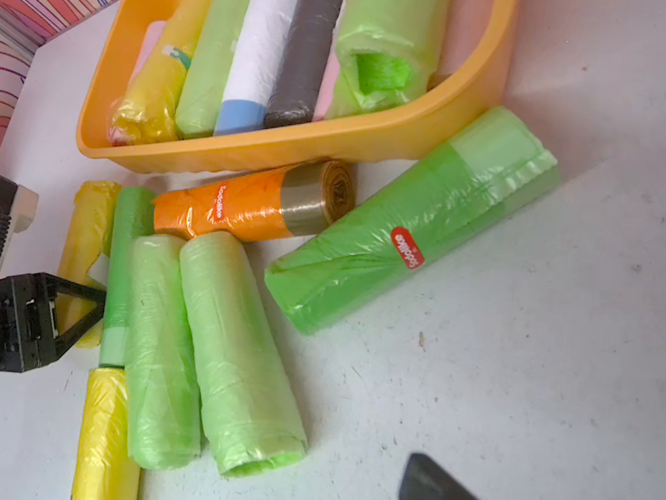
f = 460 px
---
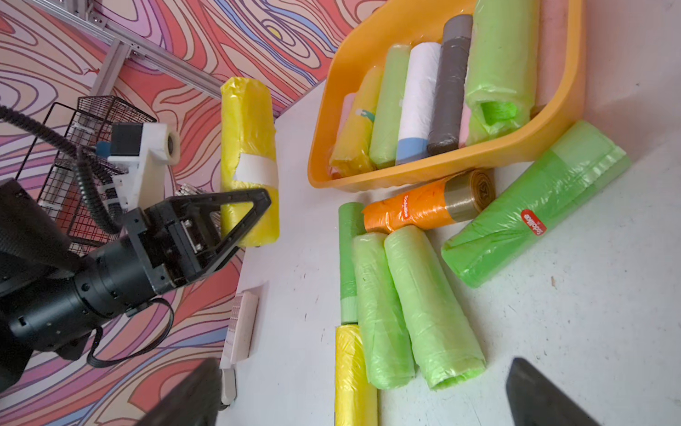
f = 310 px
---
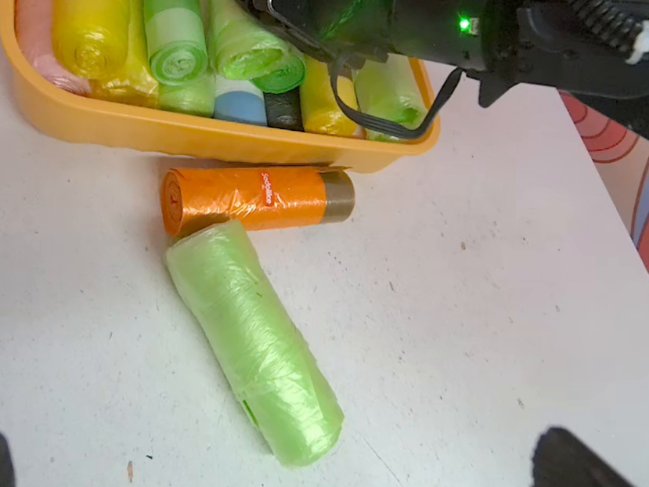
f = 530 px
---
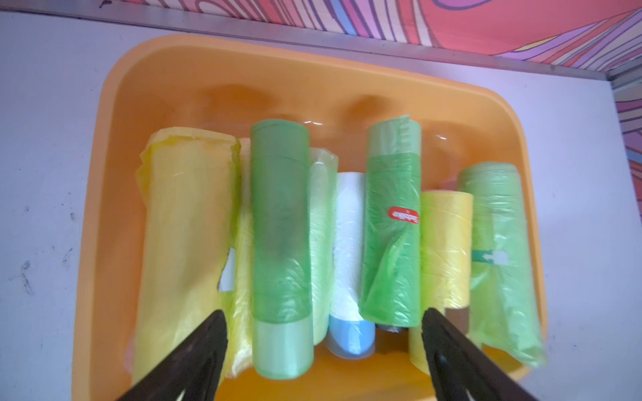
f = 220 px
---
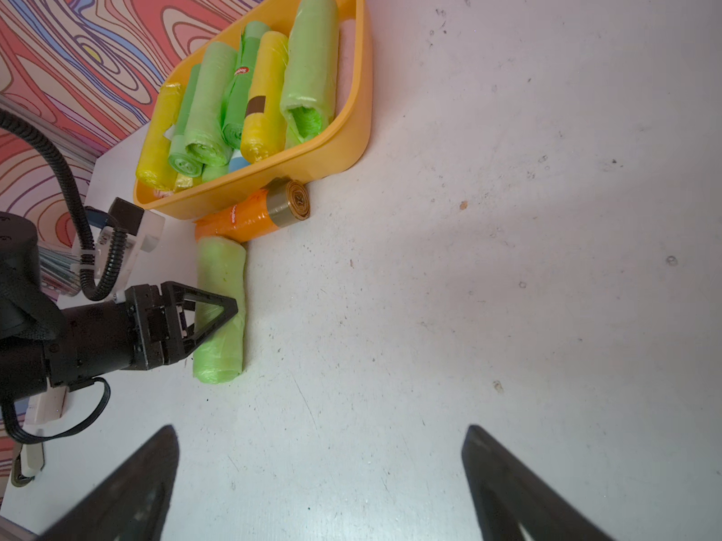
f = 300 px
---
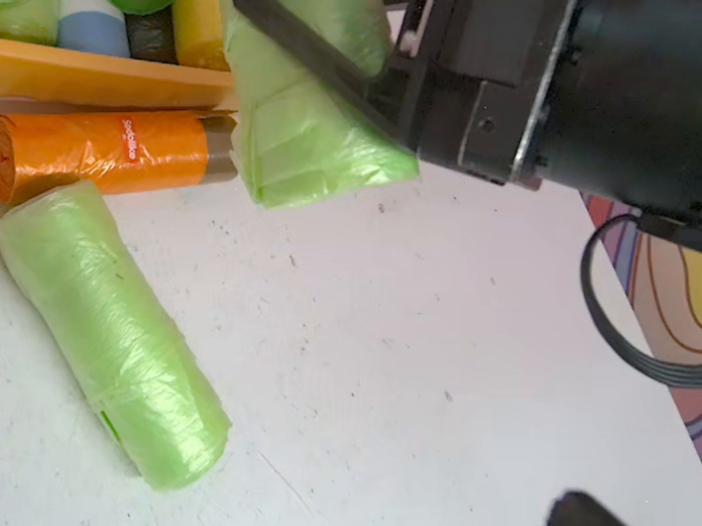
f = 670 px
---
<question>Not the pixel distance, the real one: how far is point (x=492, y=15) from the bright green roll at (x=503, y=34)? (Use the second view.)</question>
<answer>2.3 centimetres</answer>
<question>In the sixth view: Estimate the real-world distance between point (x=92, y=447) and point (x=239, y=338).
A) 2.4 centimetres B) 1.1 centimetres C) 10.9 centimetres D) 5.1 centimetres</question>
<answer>C</answer>
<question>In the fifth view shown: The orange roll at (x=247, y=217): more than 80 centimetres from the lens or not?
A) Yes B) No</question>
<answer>B</answer>
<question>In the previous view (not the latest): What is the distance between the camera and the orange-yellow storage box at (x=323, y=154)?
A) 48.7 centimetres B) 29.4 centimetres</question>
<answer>B</answer>
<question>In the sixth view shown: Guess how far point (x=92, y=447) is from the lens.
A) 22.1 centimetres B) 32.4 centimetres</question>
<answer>B</answer>
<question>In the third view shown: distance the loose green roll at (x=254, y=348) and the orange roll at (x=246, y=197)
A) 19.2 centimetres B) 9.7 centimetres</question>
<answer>B</answer>
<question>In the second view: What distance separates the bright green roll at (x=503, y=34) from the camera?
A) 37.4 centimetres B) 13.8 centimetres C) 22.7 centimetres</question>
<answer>C</answer>
